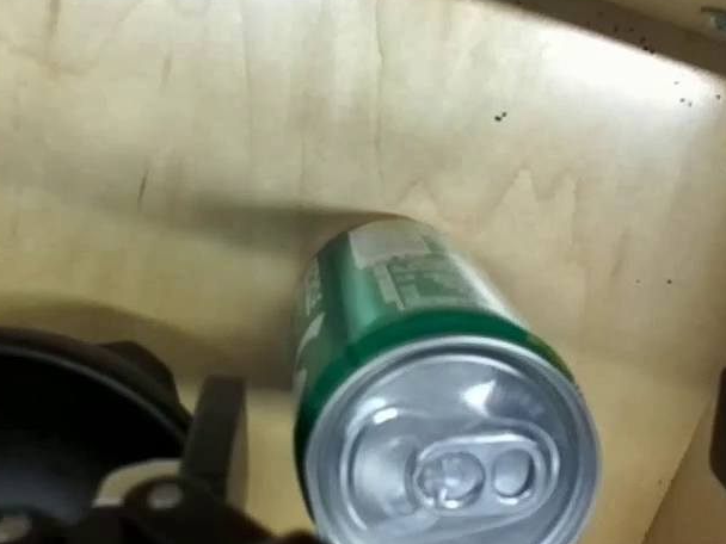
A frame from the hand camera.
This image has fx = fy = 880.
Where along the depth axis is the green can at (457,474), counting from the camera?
The green can at (457,474) sits about 6.2 inches away.

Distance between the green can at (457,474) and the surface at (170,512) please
Around 2.5 inches, point to point.

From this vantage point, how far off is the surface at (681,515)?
Close to 10.1 inches.

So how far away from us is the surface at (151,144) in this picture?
It's 9.3 inches away.

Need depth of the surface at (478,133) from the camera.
The surface at (478,133) sits about 9.5 inches away.

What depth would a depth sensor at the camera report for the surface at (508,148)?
I'd say 9.5 inches.

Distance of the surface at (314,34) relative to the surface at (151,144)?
Close to 2.1 inches.

